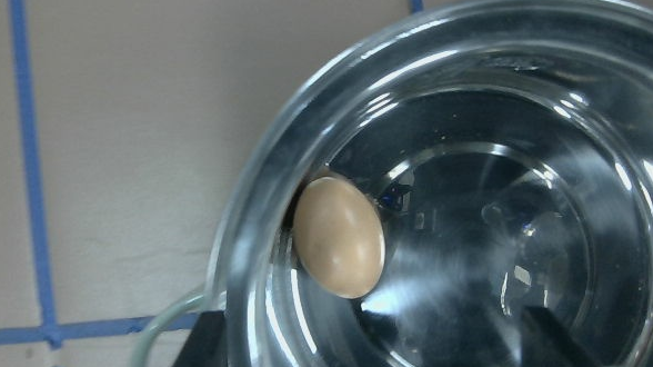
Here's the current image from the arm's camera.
[request] The tan egg at (339, 236) sideways from the fingers: how far?
[reply] Left by 0.008 m
[request] What distance along the pointing axis separates the jaws from the tan egg at (339, 236)?
A) 0.093 m
B) 0.161 m
C) 0.031 m
D) 0.054 m
[reply] A
